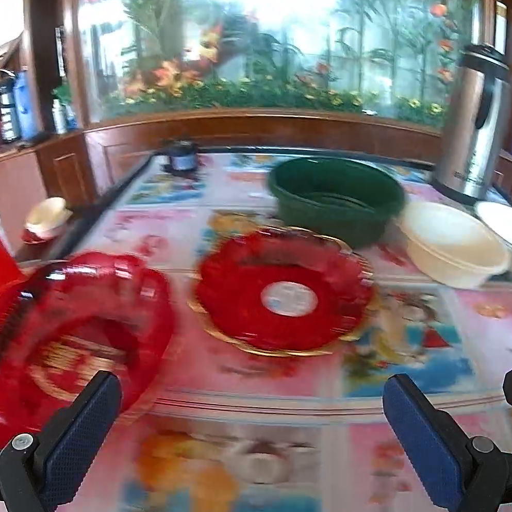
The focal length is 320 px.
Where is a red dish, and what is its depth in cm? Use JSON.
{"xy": [277, 292], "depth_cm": 29.5}
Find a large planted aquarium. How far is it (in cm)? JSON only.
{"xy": [363, 33], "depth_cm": 91.8}
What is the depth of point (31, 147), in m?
1.012
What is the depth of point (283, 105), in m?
1.132
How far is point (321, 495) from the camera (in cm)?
16.0
